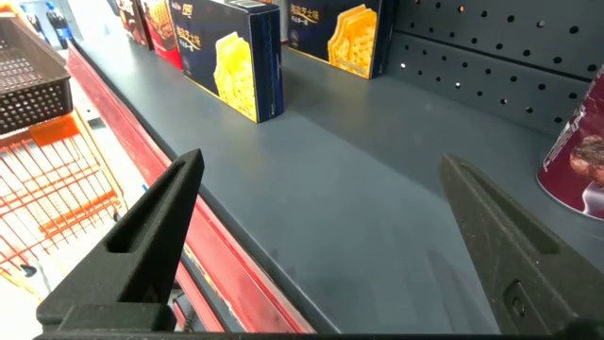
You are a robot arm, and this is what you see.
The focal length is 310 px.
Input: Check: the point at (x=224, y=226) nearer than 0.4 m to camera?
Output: Yes.
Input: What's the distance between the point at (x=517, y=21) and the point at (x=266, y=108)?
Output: Around 0.290 m, point to point.
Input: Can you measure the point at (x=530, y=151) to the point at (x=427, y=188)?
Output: Best guess: 0.138 m.
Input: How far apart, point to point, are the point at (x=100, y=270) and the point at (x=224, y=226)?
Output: It comes to 0.188 m.
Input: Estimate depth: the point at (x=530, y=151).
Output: That's 0.315 m.
